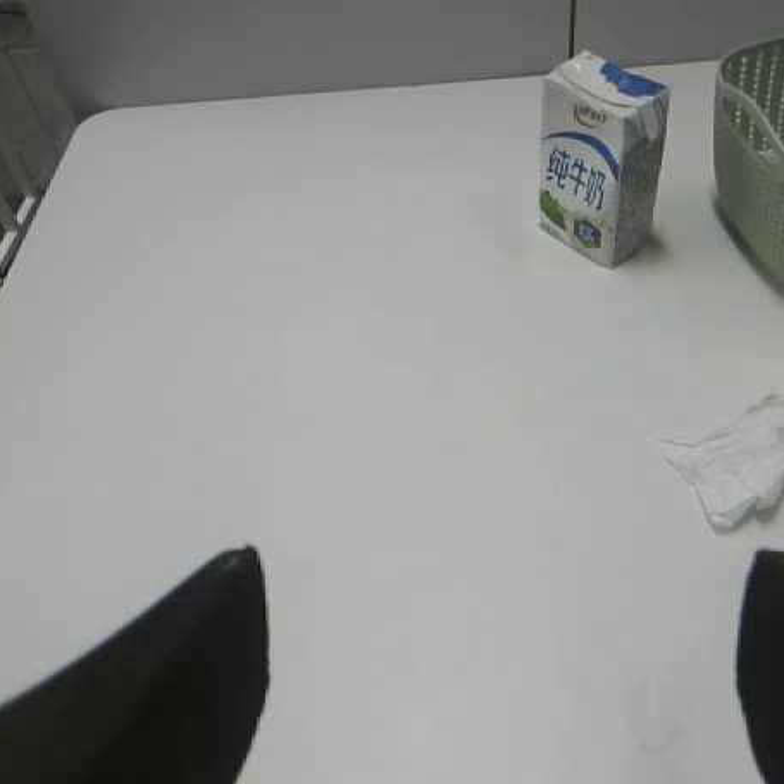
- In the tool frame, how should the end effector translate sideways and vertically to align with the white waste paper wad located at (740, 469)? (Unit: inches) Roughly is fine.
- Go 5 in to the right and 4 in down.
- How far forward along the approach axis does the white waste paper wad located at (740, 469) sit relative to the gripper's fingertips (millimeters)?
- About 250 mm along the axis.
